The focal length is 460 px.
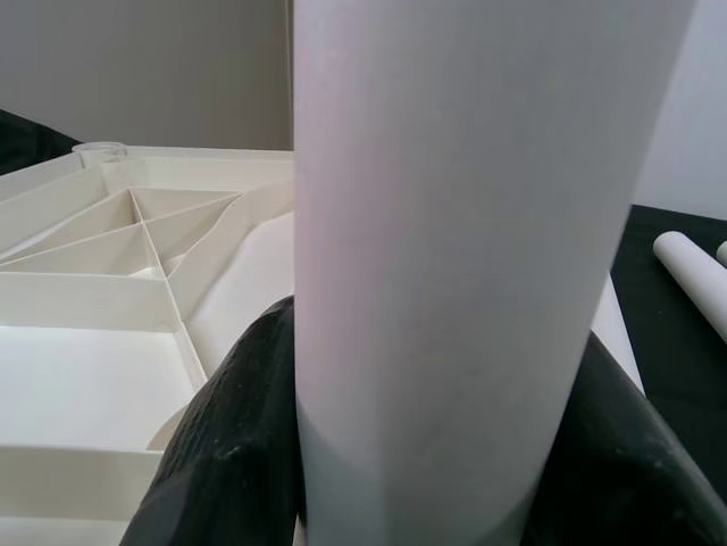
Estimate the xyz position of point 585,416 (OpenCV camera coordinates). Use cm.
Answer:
(2.7, 1.8, 5.7)

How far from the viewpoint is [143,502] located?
0.057 metres

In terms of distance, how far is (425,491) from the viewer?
5.7 centimetres

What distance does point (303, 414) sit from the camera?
61mm

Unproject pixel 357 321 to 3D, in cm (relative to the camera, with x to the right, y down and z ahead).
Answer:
(-0.1, 0.6, 5.3)

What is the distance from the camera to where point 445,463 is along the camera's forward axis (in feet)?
0.181

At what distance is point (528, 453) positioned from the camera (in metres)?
0.057

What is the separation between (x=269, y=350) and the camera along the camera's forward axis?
67mm

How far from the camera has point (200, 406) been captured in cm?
6.0

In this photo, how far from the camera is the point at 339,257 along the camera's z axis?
0.053m

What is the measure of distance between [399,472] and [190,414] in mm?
28

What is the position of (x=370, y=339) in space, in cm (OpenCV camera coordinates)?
(0.1, 0.8, 5.3)

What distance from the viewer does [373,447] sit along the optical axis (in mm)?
56

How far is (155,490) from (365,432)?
2.7 centimetres

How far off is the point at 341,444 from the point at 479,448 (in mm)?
17

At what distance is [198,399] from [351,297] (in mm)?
27
